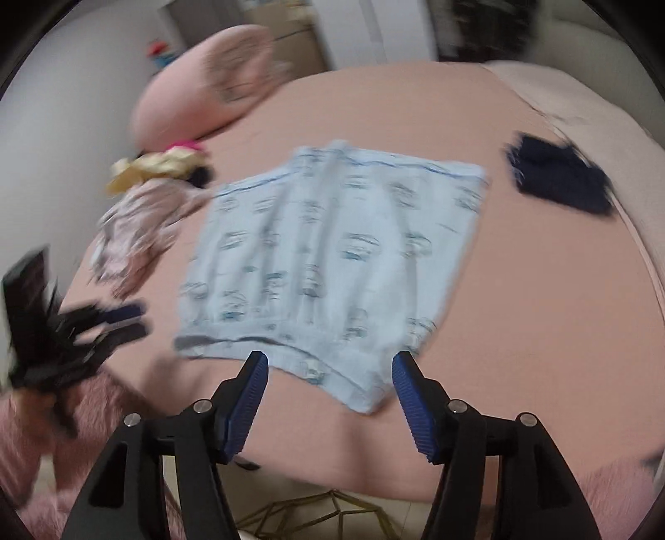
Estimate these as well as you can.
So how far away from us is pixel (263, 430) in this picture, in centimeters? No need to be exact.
20

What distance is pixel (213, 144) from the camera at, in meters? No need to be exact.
0.69

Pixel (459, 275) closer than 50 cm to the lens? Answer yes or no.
Yes.

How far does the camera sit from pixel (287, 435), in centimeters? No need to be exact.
19

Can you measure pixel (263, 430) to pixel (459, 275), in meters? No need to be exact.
0.24

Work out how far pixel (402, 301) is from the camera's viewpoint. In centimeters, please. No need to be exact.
24

